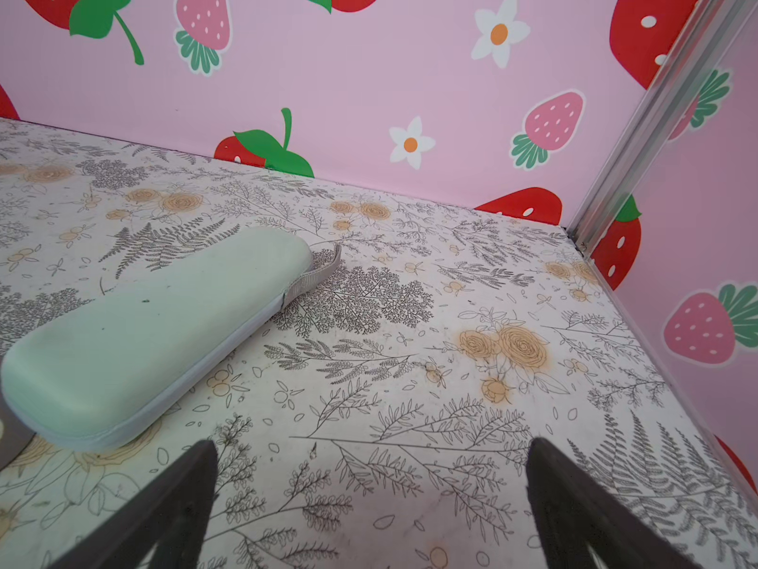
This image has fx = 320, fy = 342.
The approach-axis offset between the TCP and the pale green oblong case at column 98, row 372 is 0.055m.
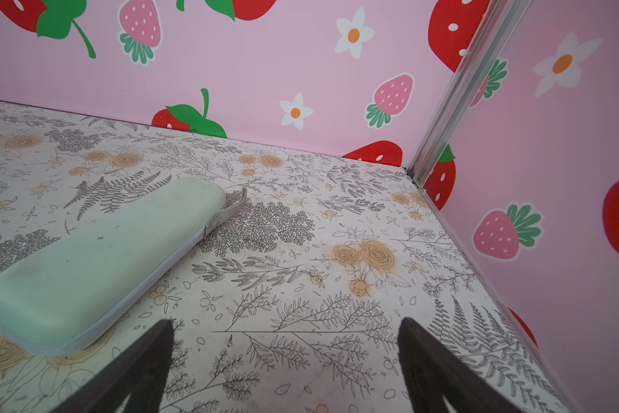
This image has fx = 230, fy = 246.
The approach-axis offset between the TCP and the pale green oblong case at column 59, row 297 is 0.042m.
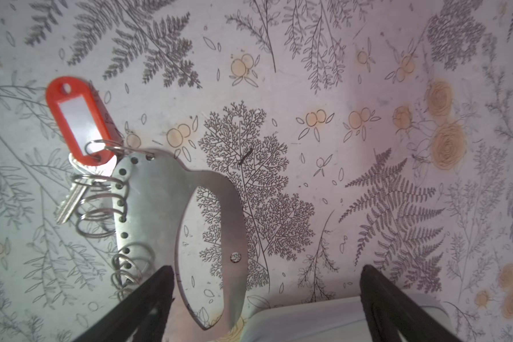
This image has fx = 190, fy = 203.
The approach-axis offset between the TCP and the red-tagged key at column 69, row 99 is 0.054m.
